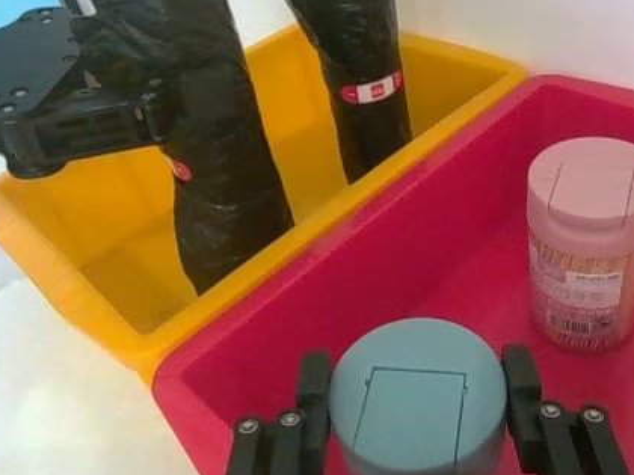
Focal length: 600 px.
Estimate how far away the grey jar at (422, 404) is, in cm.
15.3
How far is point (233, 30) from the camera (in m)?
0.213
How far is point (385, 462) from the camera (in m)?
0.143
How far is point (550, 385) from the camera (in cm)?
24.7
